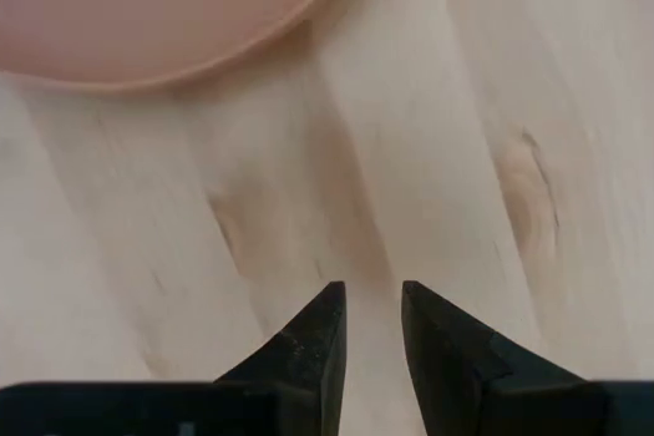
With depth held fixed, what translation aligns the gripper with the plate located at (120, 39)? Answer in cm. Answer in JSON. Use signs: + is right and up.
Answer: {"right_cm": -7.7, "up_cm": 6.6}
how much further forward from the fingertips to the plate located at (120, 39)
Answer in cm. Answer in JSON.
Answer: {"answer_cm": 3.7}
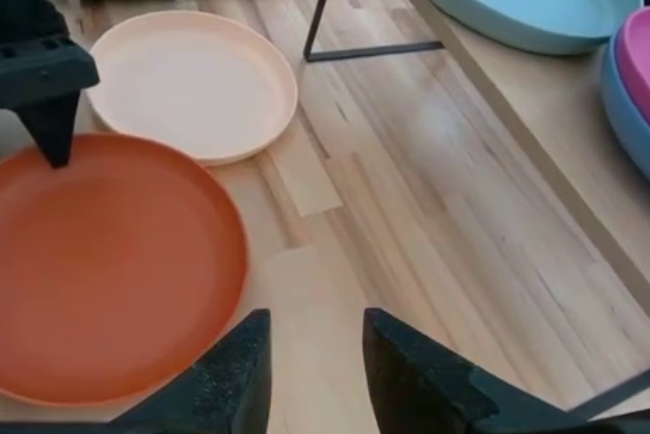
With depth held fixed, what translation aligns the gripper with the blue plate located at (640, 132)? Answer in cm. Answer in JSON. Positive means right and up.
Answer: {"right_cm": 17.0, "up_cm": 3.0}
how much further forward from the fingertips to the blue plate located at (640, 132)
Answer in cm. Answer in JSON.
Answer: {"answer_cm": 13.8}
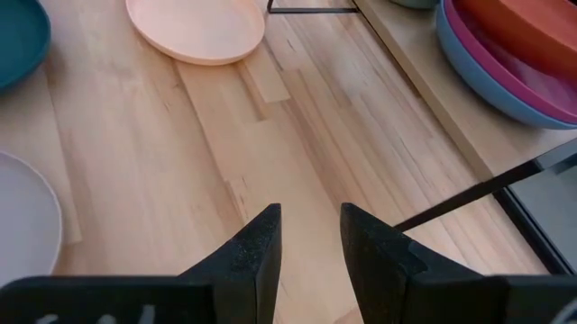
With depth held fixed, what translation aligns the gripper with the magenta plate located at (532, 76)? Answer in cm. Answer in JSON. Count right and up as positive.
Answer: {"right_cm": 21.4, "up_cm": 3.7}
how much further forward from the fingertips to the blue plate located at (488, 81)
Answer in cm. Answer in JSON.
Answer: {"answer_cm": 16.9}
